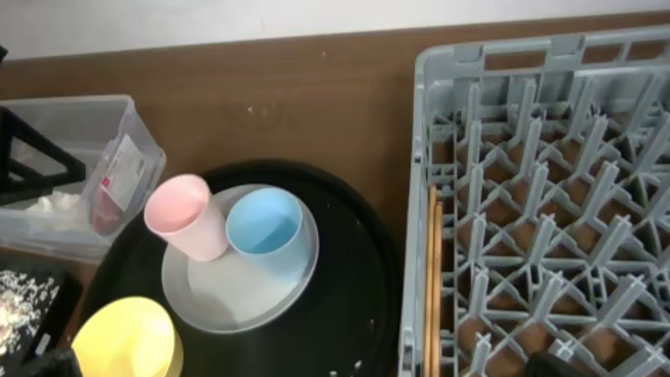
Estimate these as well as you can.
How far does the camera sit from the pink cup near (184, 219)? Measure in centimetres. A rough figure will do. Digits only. 51
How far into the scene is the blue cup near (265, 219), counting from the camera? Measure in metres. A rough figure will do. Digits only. 0.48
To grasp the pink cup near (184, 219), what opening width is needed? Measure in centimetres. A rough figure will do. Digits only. 7
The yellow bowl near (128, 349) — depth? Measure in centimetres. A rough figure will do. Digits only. 50
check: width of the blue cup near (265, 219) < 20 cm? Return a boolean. True
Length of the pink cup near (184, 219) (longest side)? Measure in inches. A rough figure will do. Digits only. 4
